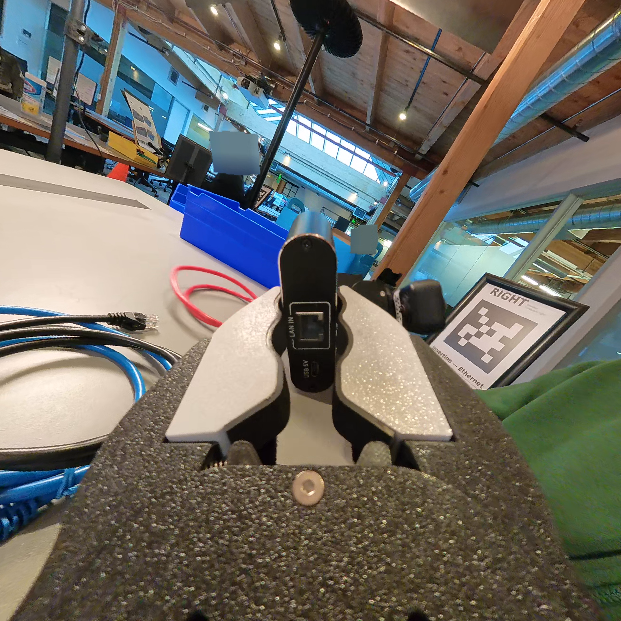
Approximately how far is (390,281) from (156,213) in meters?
1.19

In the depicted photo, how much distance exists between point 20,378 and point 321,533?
20.4 cm

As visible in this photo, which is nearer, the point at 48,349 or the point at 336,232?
the point at 48,349

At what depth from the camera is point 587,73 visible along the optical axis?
167.5cm

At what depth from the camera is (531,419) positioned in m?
0.31

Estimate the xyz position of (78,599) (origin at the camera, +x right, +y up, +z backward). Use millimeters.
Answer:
(-33, -42, -38)

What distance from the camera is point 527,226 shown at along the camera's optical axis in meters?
3.92

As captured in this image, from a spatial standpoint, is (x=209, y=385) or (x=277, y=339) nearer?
(x=209, y=385)

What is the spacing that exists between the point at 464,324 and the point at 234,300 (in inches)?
24.27

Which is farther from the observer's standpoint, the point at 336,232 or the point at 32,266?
the point at 336,232

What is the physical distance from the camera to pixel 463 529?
0.04 meters

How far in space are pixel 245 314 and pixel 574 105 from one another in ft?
15.22

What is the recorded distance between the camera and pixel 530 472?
0.06 meters

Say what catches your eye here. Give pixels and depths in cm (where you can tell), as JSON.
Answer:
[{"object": "pale grey table", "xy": [84, 242], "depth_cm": 32.6}, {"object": "blue plastic bin", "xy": [228, 232], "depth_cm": 50.2}, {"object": "coiled blue ethernet cord", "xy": [134, 373]}, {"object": "slim black metal switch", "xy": [307, 312], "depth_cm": 11.0}, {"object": "coiled black ethernet cord", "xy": [131, 319]}]

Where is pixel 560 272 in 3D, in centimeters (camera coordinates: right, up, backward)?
(392.9, 59.7, -409.2)

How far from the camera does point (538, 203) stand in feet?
9.78

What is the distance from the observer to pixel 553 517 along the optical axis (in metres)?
0.22

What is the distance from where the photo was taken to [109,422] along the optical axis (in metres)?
0.15
